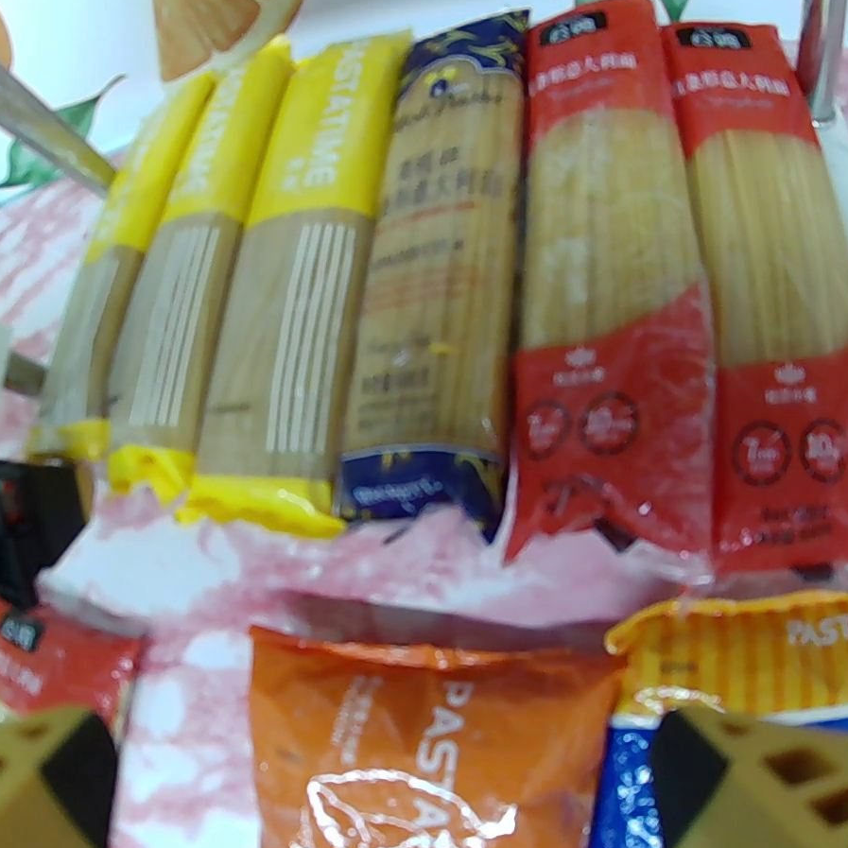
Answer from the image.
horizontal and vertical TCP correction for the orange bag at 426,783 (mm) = right 16; down 148
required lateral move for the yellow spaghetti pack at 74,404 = left
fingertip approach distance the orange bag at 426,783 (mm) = 91
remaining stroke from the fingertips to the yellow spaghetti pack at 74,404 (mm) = 233
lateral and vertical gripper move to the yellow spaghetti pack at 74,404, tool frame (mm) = left 170; down 35
